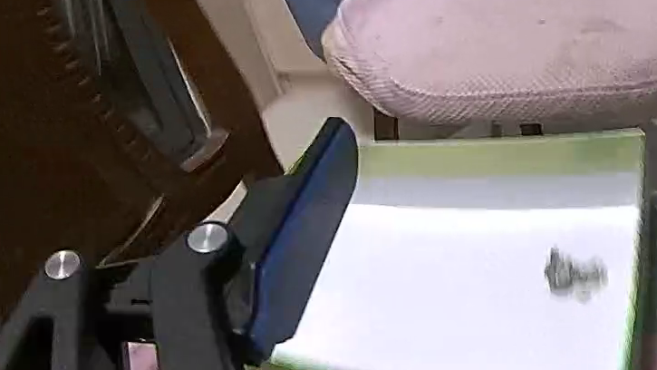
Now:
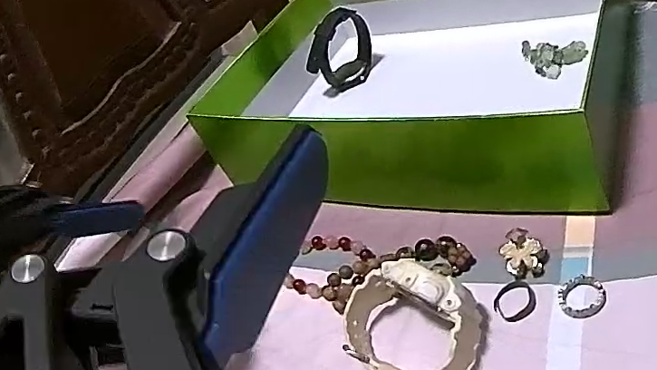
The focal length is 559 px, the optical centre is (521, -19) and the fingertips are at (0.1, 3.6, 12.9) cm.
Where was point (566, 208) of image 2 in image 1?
out of view
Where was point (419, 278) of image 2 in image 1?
out of view
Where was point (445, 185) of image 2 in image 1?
out of view
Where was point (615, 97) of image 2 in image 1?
[641, 329]
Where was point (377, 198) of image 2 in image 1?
out of view
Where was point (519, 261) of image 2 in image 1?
out of view
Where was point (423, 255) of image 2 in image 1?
out of view
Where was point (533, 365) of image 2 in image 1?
out of view
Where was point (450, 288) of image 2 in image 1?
out of view
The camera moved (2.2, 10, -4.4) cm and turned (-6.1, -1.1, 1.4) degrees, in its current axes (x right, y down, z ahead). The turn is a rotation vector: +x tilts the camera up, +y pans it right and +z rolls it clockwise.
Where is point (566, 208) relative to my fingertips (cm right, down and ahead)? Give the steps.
Match in image 1: out of view, so can't triangulate
Estimated depth: about 27.8 cm
Right of the camera: about 2.4 cm
Down from the camera: about 12.0 cm
Offset = (right, down, depth) - fingertips = (2.4, 12.0, 27.8) - (0.1, 3.6, 12.9) = (2.3, 8.4, 14.9) cm
Between the fingers? no
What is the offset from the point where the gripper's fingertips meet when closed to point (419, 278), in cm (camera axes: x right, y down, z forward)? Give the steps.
Match in image 1: out of view, so can't triangulate
Estimated depth: about 21.9 cm
Right of the camera: about -4.5 cm
Down from the camera: about 13.1 cm
Offset = (right, down, depth) - fingertips = (-4.5, 13.1, 21.9) - (0.1, 3.6, 12.9) = (-4.6, 9.5, 9.0) cm
Between the fingers? no
